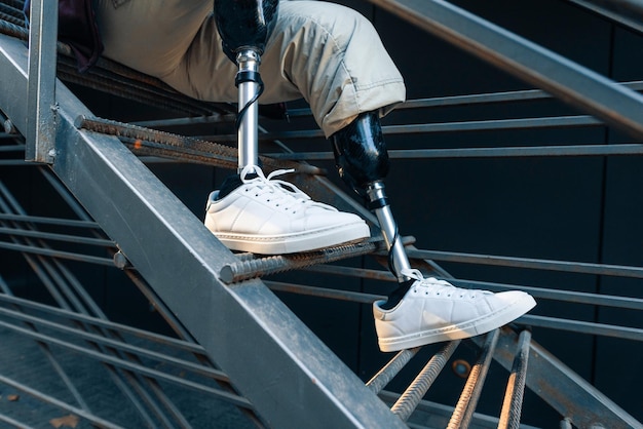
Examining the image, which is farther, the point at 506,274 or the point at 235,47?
the point at 506,274

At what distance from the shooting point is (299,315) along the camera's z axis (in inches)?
103

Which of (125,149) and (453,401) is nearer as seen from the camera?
(125,149)

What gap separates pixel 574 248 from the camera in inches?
76.2

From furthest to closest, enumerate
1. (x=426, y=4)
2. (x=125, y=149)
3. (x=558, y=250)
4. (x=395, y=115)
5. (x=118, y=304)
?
(x=118, y=304) → (x=395, y=115) → (x=558, y=250) → (x=125, y=149) → (x=426, y=4)

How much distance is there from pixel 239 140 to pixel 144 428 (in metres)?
1.79

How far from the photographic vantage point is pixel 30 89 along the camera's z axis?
35.4 inches

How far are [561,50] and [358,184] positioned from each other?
4.45 feet

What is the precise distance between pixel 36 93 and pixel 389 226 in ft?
2.87

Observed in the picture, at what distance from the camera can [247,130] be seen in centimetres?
100

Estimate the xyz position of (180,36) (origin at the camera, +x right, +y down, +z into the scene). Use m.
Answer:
(-0.41, -0.51, 1.26)

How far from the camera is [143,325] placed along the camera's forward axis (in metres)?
3.25

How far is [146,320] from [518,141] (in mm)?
2771

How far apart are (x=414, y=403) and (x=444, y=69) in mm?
1849

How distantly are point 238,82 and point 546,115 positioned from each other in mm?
1553

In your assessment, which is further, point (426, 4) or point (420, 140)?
point (420, 140)

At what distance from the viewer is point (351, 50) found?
1167 millimetres

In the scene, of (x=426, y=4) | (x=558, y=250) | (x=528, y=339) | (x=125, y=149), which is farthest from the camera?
(x=558, y=250)

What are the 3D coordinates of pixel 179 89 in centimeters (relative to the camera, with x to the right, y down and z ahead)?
(-52, -45, 159)

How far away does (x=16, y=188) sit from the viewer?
3.89 metres

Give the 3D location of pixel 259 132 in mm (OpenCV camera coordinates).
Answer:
(-281, -369, 1974)

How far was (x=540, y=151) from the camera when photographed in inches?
54.2

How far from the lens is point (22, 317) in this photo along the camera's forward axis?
2.08 m
